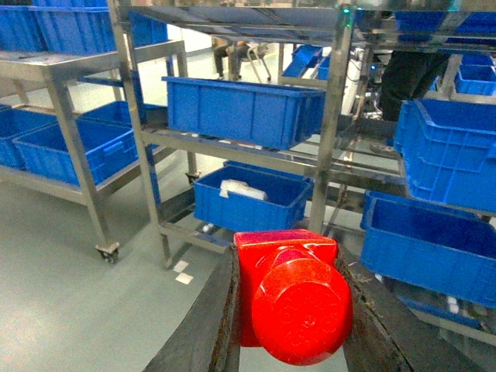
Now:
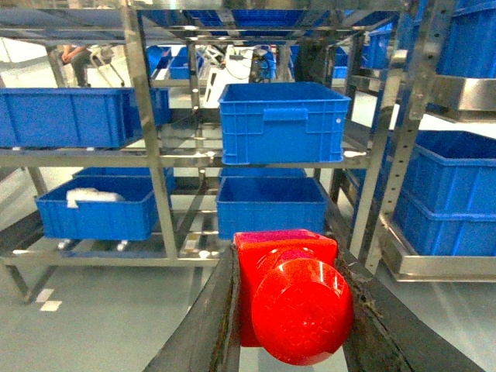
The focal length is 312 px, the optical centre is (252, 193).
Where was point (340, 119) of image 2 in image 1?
out of view
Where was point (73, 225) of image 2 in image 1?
[219, 212]
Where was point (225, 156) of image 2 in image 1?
[415, 188]
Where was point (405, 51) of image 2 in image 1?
out of view
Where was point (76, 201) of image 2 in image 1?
[228, 192]
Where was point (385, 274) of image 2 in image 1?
out of view
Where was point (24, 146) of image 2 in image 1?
[202, 134]
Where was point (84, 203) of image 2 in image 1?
[234, 195]
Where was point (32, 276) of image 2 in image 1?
[173, 246]
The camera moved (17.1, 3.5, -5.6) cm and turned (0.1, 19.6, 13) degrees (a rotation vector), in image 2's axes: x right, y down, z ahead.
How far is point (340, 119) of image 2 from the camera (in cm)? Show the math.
Match in image 1: out of view, so can't triangulate
Depth ≈ 77.9 cm
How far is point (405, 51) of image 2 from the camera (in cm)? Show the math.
Match in image 1: out of view, so can't triangulate
Depth ≈ 78.2 cm
